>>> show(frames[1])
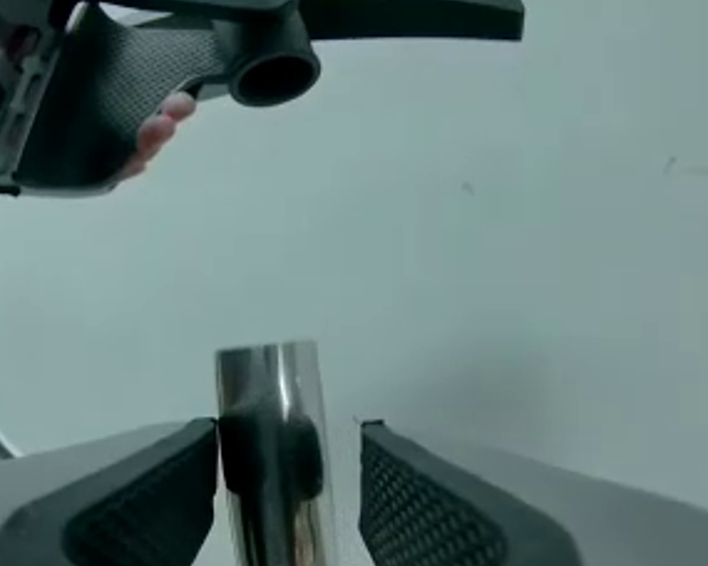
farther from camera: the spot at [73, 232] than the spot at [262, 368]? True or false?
true
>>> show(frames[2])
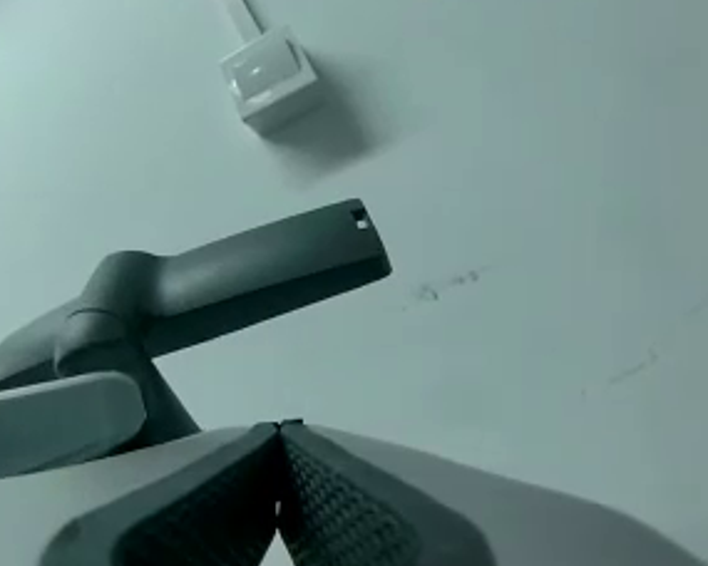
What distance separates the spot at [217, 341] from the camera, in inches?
15 inches
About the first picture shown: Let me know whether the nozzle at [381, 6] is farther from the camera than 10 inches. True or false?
false
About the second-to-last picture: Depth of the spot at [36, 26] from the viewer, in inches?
3 inches
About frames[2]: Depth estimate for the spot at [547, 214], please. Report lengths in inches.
14 inches
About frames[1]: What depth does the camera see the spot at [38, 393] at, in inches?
23 inches
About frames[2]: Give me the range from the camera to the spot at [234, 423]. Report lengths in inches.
15 inches
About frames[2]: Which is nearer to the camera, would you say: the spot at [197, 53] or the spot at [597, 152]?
the spot at [597, 152]
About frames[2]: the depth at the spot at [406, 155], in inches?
14 inches
